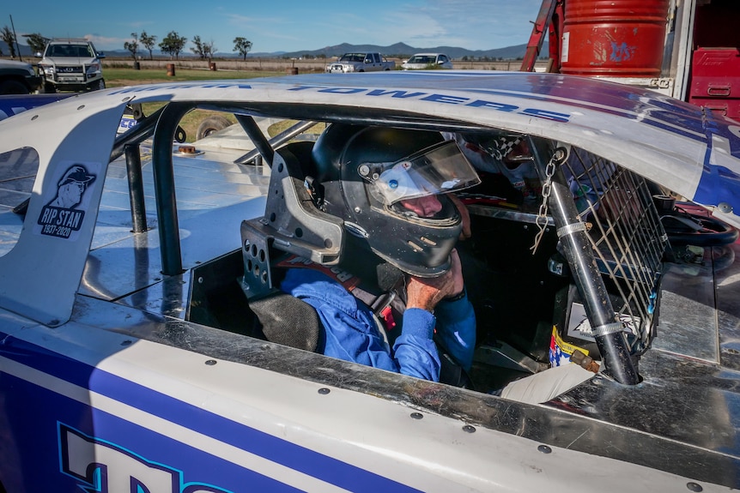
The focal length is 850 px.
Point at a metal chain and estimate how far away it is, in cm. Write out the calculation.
Location: (545, 197)
Opposite edges: (534, 254), (556, 149)
Size in the image = sqrt((556 - 534)^2 + (254 - 149)^2) = 107 px
True size: about 18.2 cm
Distance from the camera = focal length * true size / size in the image = 850 * 18.2 / 107 = 144.6 cm
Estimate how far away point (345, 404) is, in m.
1.350
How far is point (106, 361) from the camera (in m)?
1.470
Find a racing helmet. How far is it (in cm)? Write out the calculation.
Location: (394, 192)
Opposite edges: (322, 134), (454, 243)
Size in the image = sqrt((454 - 322)^2 + (243 - 134)^2) = 171 px
True size: about 33.5 cm
Distance from the camera = focal length * true size / size in the image = 850 * 33.5 / 171 = 166.5 cm
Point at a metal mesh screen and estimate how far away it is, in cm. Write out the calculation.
Location: (621, 237)
Opposite edges: (596, 155), (647, 345)
Size in the image = sqrt((647 - 596)^2 + (345 - 155)^2) = 197 px
True size: about 41.8 cm
Distance from the camera = focal length * true size / size in the image = 850 * 41.8 / 197 = 180.4 cm
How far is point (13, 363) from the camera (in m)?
1.532
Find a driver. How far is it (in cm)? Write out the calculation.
Location: (391, 242)
Opposite edges: (380, 129), (403, 373)
Size in the image = sqrt((403 - 380)^2 + (373 - 129)^2) = 245 px
True size: about 48.4 cm
Distance from the camera = focal length * true size / size in the image = 850 * 48.4 / 245 = 167.9 cm
